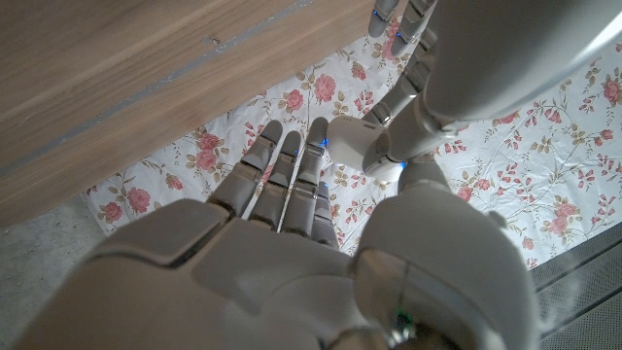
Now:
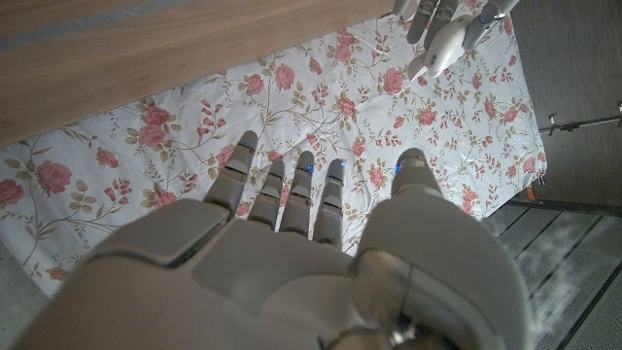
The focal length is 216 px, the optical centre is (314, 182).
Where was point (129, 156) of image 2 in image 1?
[190, 178]
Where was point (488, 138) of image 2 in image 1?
[605, 133]
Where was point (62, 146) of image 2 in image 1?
[142, 174]
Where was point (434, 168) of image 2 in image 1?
[513, 177]
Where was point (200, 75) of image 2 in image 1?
[242, 100]
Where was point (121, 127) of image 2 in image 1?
[182, 154]
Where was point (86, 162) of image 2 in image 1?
[159, 187]
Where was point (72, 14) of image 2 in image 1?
[122, 95]
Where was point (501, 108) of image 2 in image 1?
out of view
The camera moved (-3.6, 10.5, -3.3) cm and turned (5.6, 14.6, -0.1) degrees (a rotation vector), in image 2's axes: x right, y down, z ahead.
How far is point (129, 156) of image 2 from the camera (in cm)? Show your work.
Match in image 1: (190, 178)
Lens distortion: small
Corrected for the turn = (190, 178) rotated by (-5.6, -14.6, 0.1) degrees = (101, 200)
Shift in y = 200 - 156 = 44 px
Pixels from centre = 200 - 182 = 18 px
Depth = (focal length * move down - pixels from centre * move ahead) / shift = (216 * 10.5 - 18 * (-3.3)) / 44 = (2268 - (-59.4)) / 44 = 2327.4 / 44 = 52.9 cm
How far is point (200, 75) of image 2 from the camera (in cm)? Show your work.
Match in image 1: (242, 100)
Lens distortion: small, but non-square pixels can throw off triangulation
Estimated depth: about 53.8 cm
